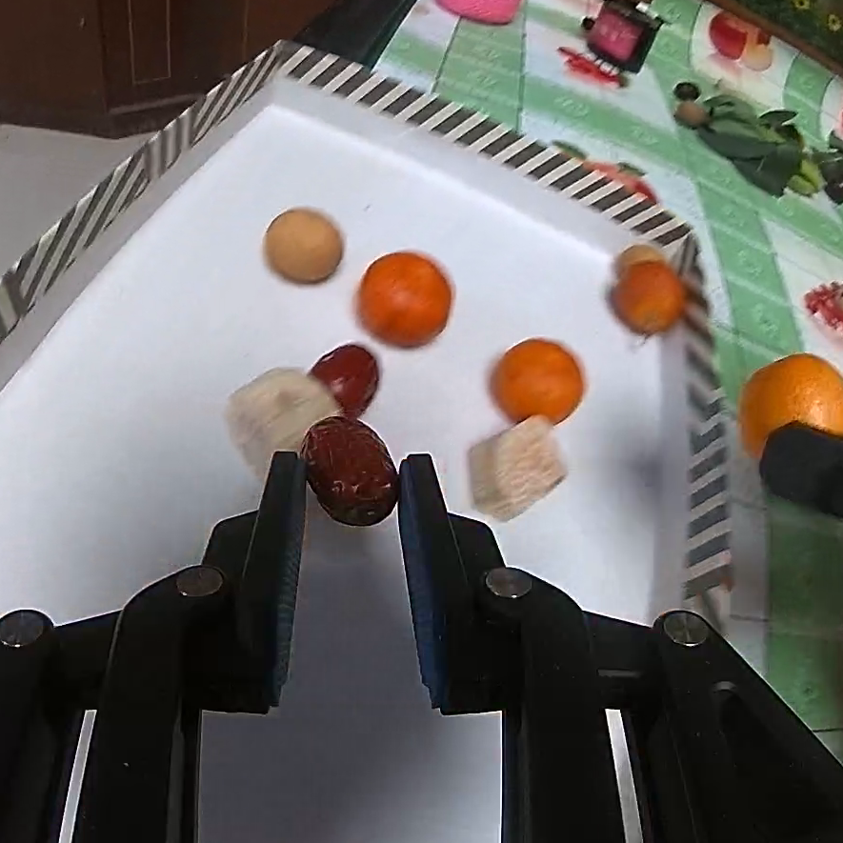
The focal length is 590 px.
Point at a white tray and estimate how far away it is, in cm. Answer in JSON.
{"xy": [56, 461], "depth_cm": 15.2}
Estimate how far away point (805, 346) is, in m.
0.27
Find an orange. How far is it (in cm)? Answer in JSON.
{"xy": [537, 379], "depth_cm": 18.4}
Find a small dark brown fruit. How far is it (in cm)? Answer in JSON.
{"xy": [352, 474], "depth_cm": 12.4}
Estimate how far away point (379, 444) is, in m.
0.13
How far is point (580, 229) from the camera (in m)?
0.27
